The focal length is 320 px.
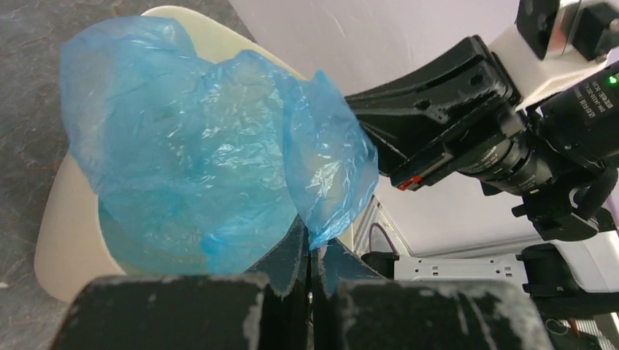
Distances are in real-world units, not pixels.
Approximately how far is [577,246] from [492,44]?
0.959 ft

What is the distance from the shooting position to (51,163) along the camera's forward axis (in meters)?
0.353

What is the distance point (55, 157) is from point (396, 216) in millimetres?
749

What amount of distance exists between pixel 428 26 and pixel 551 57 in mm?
469

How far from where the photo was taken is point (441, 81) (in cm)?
20.7

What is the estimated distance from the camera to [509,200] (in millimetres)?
717

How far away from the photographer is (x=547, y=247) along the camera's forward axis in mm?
463

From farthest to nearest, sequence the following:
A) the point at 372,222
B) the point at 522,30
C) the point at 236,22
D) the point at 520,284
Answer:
1. the point at 372,222
2. the point at 236,22
3. the point at 520,284
4. the point at 522,30

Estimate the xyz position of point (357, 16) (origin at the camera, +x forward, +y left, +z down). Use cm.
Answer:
(62.6, -8.5, -31.9)

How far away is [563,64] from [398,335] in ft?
0.698

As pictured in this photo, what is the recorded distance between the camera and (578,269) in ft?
1.278

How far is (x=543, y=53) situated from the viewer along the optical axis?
0.580 feet

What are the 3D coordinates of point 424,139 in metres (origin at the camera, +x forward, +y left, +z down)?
(0.220, -0.077, -0.025)

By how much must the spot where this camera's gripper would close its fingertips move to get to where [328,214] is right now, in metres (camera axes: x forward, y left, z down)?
(-0.027, -0.007, -0.004)

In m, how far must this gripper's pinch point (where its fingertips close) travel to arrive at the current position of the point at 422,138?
0.115

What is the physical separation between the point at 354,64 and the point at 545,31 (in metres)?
0.539

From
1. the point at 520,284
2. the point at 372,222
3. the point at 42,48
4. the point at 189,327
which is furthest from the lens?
the point at 372,222

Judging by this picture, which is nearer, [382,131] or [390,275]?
[382,131]

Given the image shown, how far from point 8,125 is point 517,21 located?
1.566ft

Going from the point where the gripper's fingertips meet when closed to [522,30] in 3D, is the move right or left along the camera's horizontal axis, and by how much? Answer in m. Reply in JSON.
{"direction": "right", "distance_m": 0.127}

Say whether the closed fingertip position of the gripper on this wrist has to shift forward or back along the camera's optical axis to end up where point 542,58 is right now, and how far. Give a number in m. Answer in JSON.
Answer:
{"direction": "forward", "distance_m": 0.030}

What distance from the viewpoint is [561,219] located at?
0.844 feet

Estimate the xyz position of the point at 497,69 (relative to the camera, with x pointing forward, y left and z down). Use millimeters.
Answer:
(193, -113, -66)

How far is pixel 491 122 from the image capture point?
198 mm

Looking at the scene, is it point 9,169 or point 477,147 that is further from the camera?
point 9,169

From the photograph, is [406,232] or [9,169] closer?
[9,169]

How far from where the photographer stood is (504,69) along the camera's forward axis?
19.9 cm
